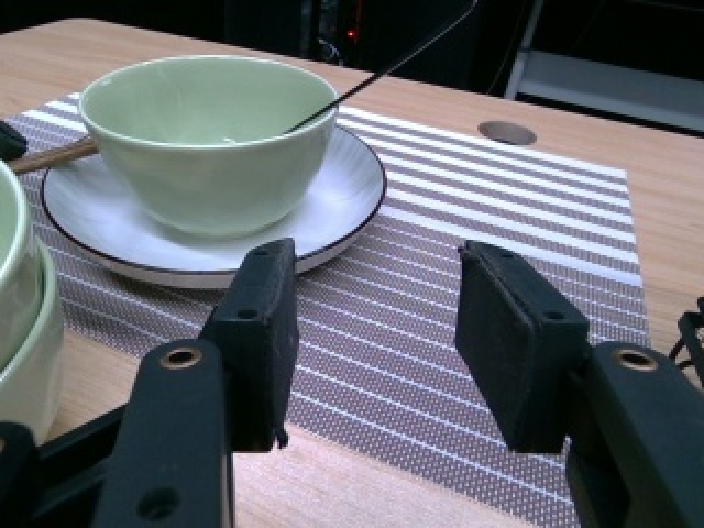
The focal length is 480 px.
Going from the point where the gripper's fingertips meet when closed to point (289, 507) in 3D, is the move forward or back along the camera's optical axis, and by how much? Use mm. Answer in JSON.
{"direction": "forward", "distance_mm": 43}

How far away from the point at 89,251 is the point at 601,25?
75.62 inches

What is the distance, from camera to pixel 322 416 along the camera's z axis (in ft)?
0.599

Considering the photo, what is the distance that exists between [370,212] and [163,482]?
0.644 feet

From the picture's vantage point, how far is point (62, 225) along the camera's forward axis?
0.690ft

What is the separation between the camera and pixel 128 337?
0.666 feet

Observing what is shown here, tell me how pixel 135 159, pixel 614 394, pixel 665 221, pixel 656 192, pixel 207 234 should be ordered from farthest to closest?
pixel 656 192 → pixel 665 221 → pixel 207 234 → pixel 135 159 → pixel 614 394

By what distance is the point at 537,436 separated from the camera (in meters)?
0.079

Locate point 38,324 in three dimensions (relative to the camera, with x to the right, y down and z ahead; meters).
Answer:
(-0.082, 0.016, 0.122)

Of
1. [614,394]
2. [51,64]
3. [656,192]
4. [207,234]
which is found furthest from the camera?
[51,64]

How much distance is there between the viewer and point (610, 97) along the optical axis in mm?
1626

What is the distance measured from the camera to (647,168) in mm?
379

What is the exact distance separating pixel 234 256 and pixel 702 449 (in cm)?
21.2

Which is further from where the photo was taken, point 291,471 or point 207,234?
point 207,234

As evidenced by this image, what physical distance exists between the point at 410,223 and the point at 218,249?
11.5cm

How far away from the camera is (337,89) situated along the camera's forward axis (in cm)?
46.2

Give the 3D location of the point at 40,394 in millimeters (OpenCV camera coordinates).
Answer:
(-84, 35, 126)

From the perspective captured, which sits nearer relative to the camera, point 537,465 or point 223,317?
point 223,317

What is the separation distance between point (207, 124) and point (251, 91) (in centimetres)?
3.3

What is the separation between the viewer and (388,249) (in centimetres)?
26.8

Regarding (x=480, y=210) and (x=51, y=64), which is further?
(x=51, y=64)

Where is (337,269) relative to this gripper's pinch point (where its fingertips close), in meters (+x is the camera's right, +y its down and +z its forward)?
(-0.013, -0.004, 0.138)

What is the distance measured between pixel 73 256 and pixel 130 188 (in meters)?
0.059

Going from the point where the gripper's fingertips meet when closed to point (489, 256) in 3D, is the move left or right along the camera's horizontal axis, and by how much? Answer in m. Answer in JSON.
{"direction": "right", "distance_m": 0.021}

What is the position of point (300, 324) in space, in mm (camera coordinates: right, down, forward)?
(-24, 28, 218)

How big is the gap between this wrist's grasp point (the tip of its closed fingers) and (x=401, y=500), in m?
0.088

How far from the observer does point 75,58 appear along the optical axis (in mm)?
472
